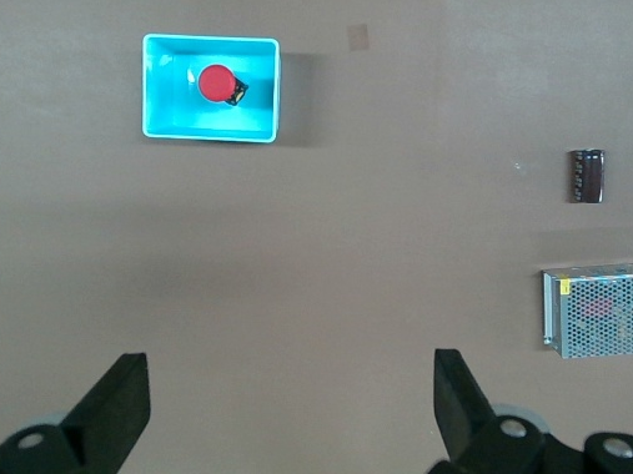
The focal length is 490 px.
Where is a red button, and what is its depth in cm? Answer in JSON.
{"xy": [216, 80], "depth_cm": 50.3}
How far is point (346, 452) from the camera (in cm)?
63.5
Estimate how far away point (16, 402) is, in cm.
64.0
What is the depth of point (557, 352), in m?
0.610
